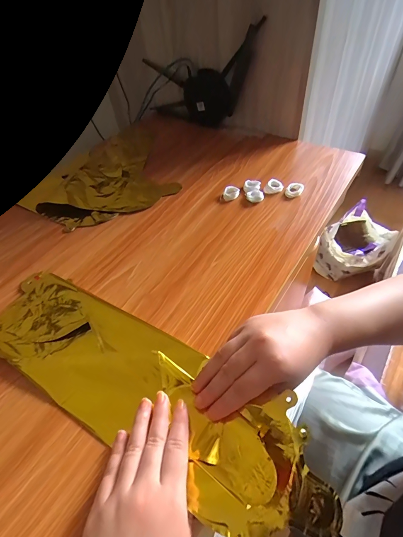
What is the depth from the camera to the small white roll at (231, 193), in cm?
51.5
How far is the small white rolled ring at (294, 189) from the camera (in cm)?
50.6
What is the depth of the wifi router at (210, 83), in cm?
65.2
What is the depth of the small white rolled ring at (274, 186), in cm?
51.5
